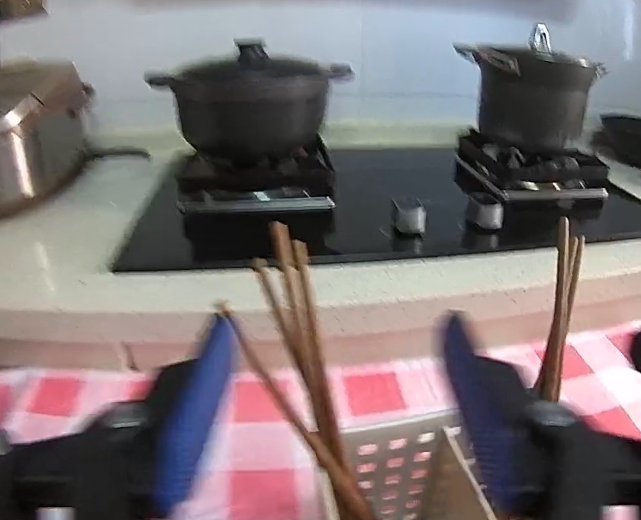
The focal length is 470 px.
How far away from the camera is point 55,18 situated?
0.78 meters

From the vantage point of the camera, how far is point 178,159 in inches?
33.59

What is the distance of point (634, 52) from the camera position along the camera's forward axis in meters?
0.94

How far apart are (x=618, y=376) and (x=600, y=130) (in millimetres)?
826

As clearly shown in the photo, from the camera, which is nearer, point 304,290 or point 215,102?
point 304,290

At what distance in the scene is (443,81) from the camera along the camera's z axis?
0.94 metres

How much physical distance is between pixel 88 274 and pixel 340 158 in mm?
510

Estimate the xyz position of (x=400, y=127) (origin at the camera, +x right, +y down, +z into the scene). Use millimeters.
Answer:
(169, -279, 961)

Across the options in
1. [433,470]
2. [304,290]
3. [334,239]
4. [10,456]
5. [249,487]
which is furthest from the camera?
[334,239]

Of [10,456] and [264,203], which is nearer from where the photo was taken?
[10,456]

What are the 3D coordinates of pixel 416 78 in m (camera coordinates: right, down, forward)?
(0.203, -0.383, 0.935)

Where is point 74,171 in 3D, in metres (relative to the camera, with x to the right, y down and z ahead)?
(-0.437, -0.146, 0.742)

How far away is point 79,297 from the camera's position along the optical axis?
44.1cm

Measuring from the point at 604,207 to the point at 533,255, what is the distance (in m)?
0.24

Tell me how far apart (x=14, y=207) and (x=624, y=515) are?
0.83 m

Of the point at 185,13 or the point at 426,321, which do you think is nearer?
the point at 426,321

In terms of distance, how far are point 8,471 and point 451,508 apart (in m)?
0.25

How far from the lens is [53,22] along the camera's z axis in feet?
2.56

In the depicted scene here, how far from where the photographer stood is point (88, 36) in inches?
31.93

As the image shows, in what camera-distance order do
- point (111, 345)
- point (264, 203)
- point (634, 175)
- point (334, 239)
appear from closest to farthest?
point (111, 345)
point (334, 239)
point (264, 203)
point (634, 175)

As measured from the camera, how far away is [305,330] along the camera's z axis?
21.7cm

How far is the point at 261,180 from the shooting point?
63.0cm

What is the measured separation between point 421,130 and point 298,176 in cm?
43.8
